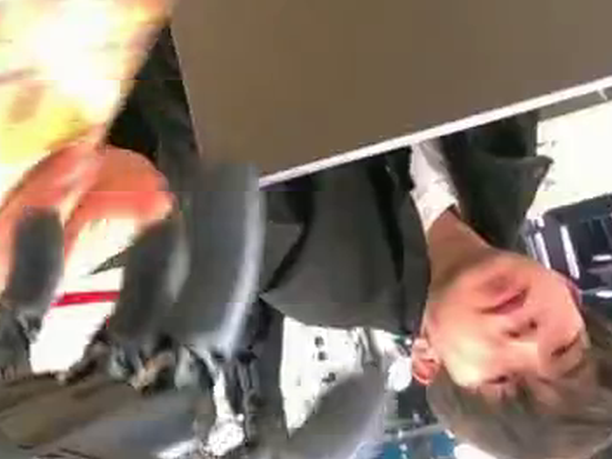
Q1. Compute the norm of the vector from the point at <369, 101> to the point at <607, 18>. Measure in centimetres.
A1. 7.5

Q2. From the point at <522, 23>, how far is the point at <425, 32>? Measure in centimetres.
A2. 2.9

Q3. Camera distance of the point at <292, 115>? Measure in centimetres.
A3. 24.5

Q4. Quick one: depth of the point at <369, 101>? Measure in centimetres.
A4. 24.3

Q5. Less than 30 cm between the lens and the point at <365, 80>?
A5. yep

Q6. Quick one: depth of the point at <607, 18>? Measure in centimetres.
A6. 24.3

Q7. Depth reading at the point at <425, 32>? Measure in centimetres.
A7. 25.0

